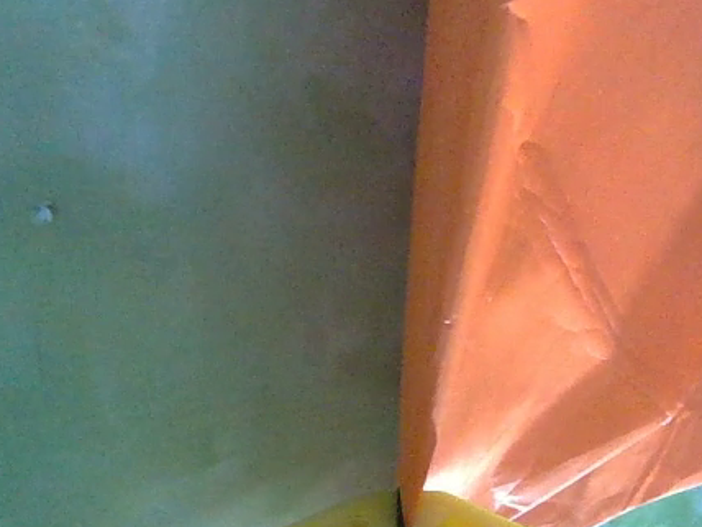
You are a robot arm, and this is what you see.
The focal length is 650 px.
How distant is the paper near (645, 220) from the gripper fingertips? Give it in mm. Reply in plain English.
From the end effector fingertips to the paper near (645, 220) it is 83 millimeters.

